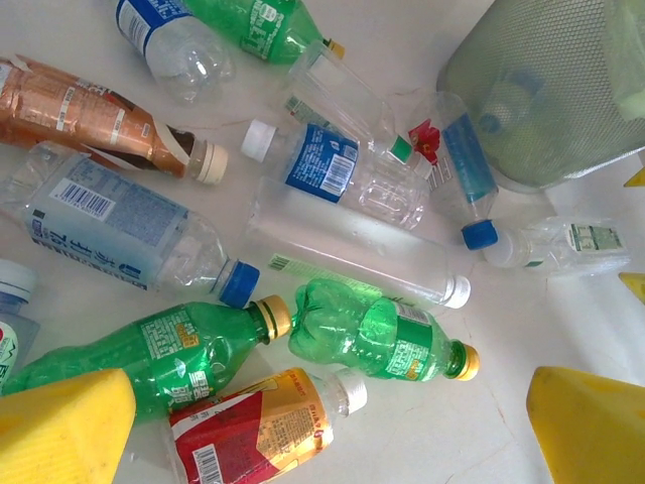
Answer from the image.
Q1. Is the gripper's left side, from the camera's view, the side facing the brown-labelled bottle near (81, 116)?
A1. Yes

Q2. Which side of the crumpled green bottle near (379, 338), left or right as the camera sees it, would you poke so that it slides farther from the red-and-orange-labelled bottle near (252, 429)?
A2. Left

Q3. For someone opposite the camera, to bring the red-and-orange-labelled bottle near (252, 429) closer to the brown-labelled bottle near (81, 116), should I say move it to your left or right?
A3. Right

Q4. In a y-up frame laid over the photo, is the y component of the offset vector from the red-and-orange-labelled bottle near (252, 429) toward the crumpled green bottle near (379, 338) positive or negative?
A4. Positive

